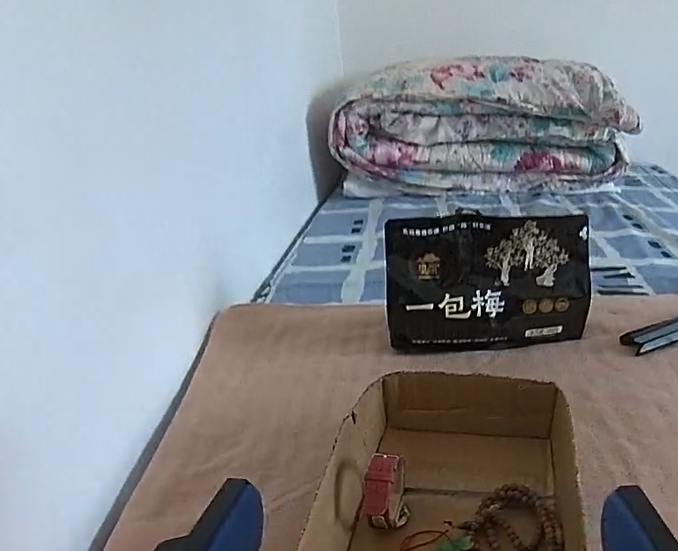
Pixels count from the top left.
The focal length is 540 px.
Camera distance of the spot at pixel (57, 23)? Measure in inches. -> I'd estimate 15in.
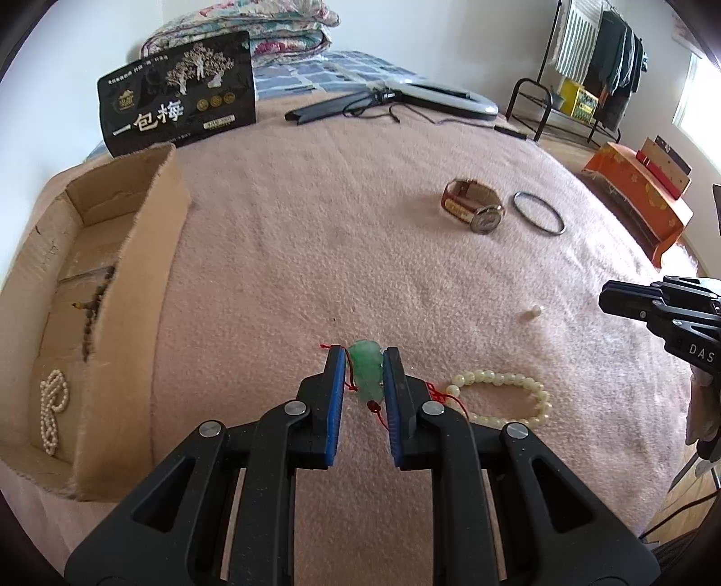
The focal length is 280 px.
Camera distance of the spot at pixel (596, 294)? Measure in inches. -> I'd estimate 8in.
